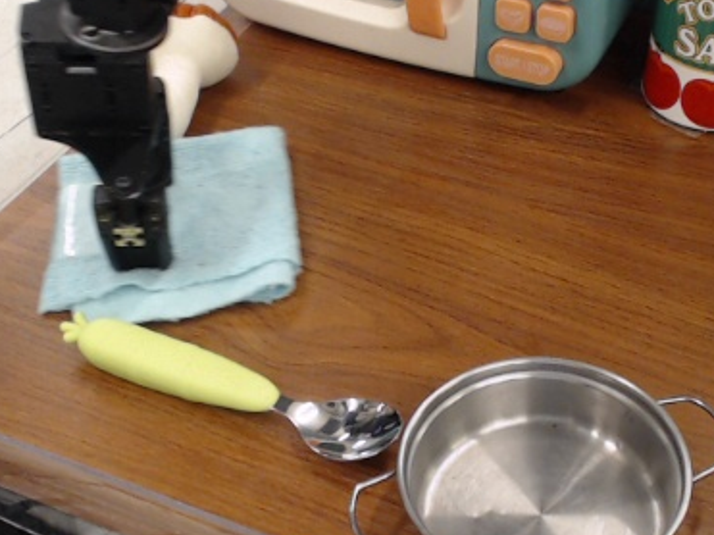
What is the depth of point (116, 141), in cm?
46.9
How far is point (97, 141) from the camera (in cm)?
46.7
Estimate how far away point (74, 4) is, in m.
0.437
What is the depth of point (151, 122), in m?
0.475
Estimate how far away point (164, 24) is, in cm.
45.0
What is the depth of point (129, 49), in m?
0.440
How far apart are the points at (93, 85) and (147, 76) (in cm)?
2.1
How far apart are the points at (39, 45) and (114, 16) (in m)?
0.031
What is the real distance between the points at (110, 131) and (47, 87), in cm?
3.0
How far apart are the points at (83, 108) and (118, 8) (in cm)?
4.8
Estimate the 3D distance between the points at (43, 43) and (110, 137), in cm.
4.6
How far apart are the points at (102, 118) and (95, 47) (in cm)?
3.7
